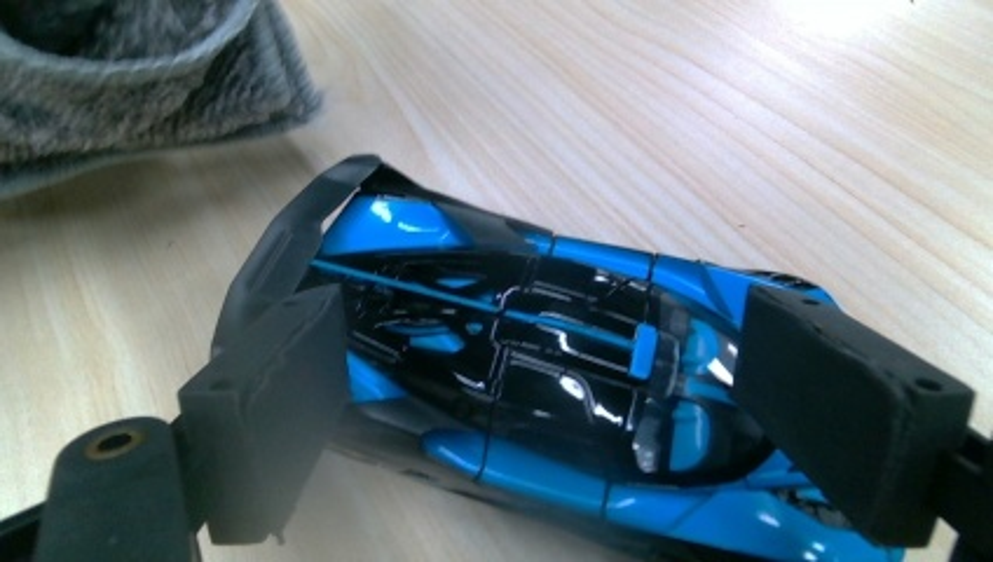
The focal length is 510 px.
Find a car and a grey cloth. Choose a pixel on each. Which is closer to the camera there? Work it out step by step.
Car: at (542, 343), depth ≈ 9.9 cm
Grey cloth: at (218, 83), depth ≈ 14.1 cm
Comparison: 9.9 < 14.1
Answer: car
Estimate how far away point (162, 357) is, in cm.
14.0
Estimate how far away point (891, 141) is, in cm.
16.9
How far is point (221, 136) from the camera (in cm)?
15.9
